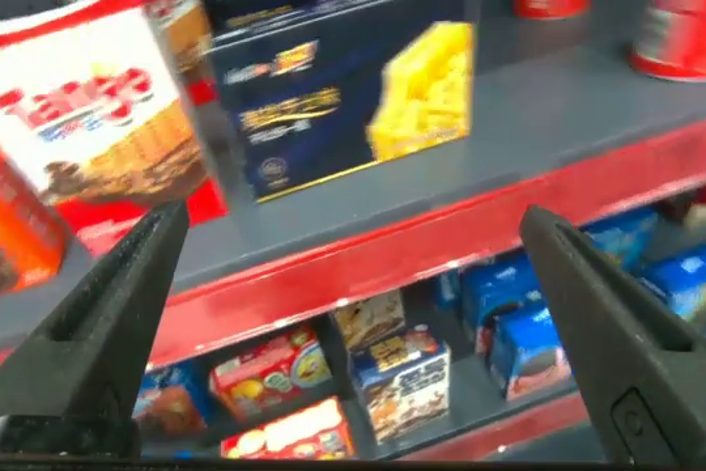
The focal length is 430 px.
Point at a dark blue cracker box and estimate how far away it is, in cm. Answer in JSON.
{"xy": [341, 76], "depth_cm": 25.8}
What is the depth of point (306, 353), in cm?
58.7
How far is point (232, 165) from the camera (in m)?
0.340
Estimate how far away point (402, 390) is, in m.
0.513
